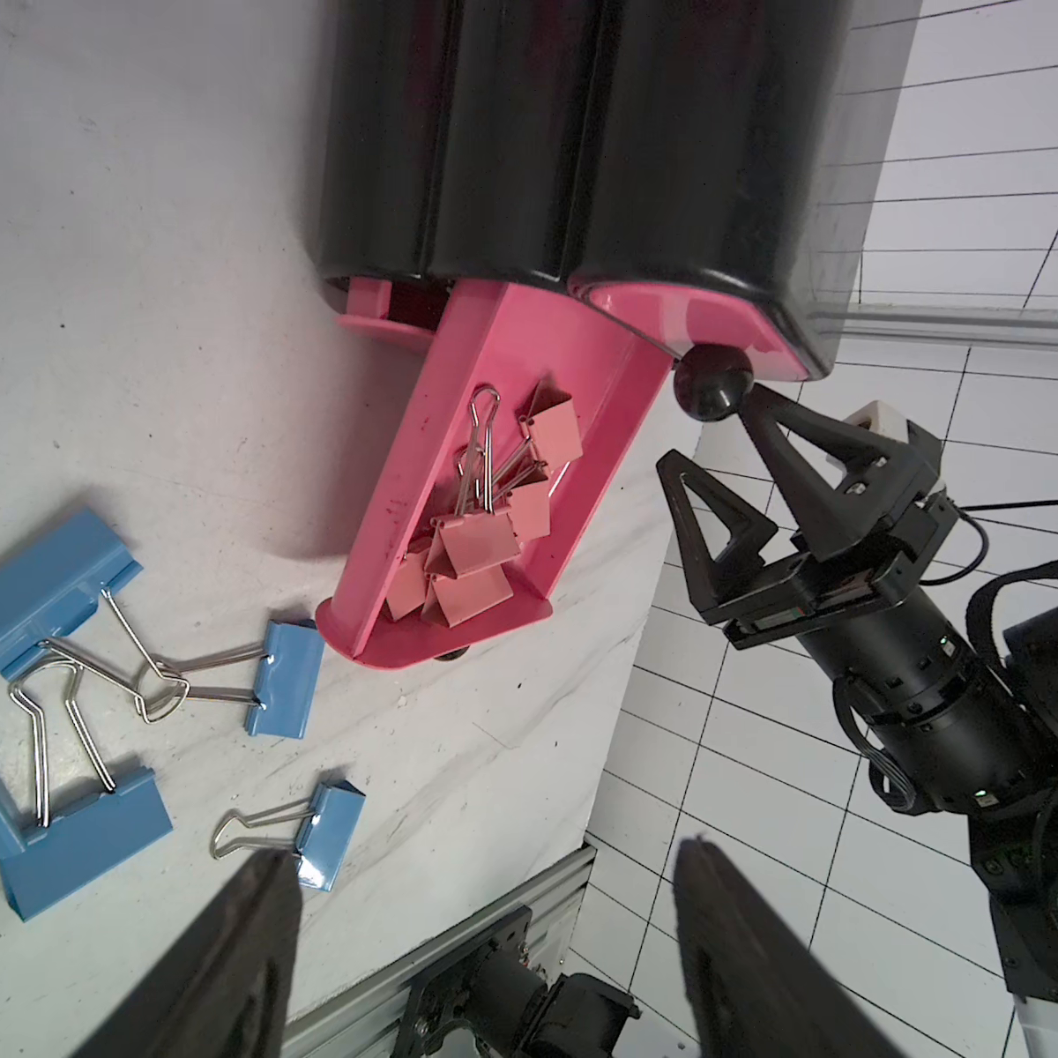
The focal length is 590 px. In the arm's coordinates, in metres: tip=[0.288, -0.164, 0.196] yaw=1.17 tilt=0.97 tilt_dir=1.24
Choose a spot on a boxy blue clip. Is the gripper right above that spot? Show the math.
Boxy blue clip: pixel (31, 600)
Going straight down, the gripper lands at: (9, 575)
Offset right in the image ≈ 0.002 m
Offset up in the image ≈ -0.007 m
Image right, in the arm's axes = (cos(yaw), sin(yaw)) = (cos(1.17), sin(1.17)) = (0.390, 0.921)
Image up, in the arm's axes = (-sin(yaw), cos(yaw)) = (-0.921, 0.390)
Move = offset right × image right + offset up × image up = 0.002 × (0.390, 0.921) + (-0.007) × (-0.921, 0.390) = (0.007, -0.001) m
Target = tip + move = (0.288, -0.164) + (0.007, -0.001) = (0.295, -0.165) m
Length of the move = √(0.007² + (-0.001)²) = 0.007 m
Lined up (within 0.02 m)? 0.007 < 0.02, so yes
